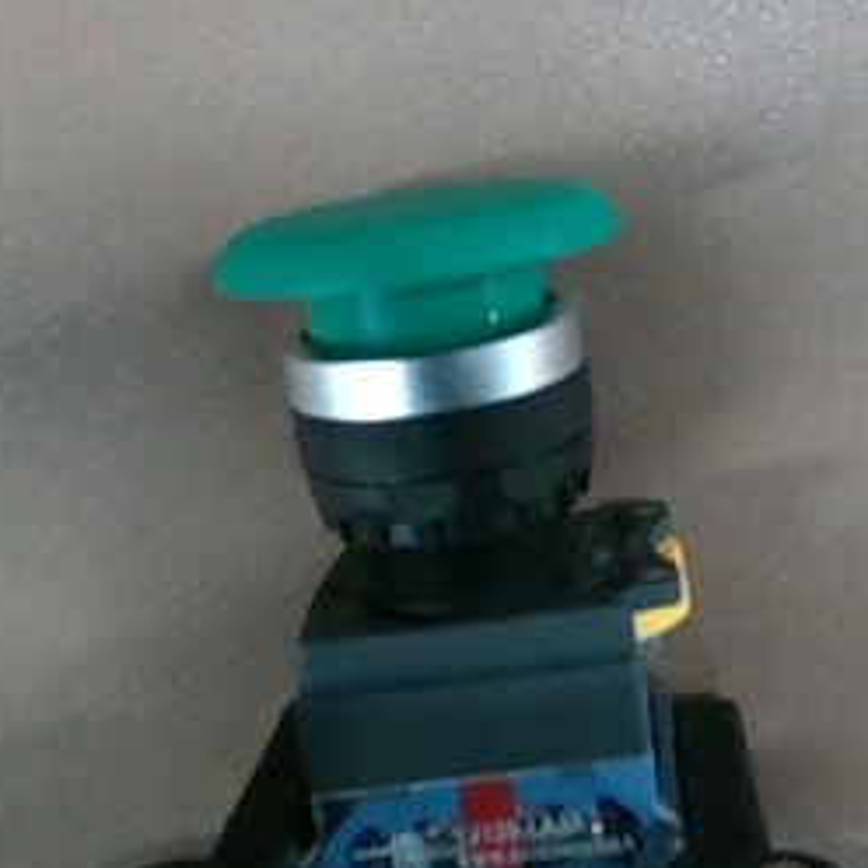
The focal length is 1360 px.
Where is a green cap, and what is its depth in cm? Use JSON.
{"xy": [425, 271], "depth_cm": 12.9}
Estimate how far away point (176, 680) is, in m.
0.156
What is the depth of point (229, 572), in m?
0.154
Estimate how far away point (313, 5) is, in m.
0.146
